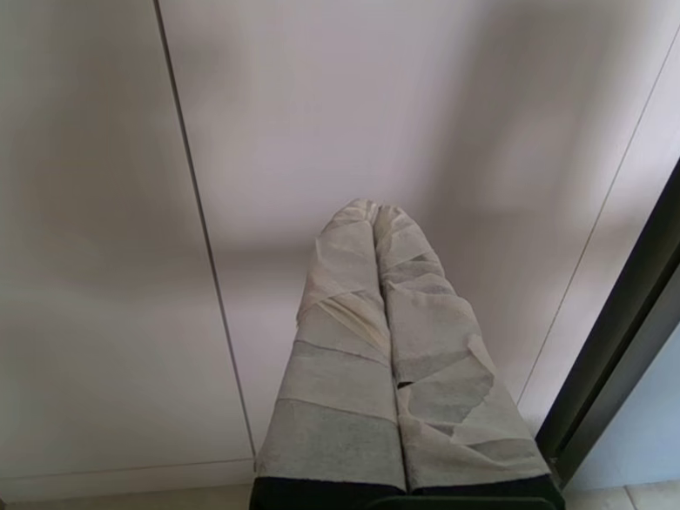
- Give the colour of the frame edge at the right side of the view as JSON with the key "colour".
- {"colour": "black"}
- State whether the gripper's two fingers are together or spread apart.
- The two fingers are together.
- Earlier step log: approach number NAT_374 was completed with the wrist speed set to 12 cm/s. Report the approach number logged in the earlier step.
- Approach number NAT_374
- dist the beige cupboard doors seen at [25, 151] to the spot at [214, 378]? Report lengths in metres. Round it. Answer in JSON.
- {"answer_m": 0.43}
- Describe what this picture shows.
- Two gripper fingers wrapped in pale tape point towards smooth, light-coloured panels with thin seams between them, with a dark vertical frame on the right and a strip of pale floor below.
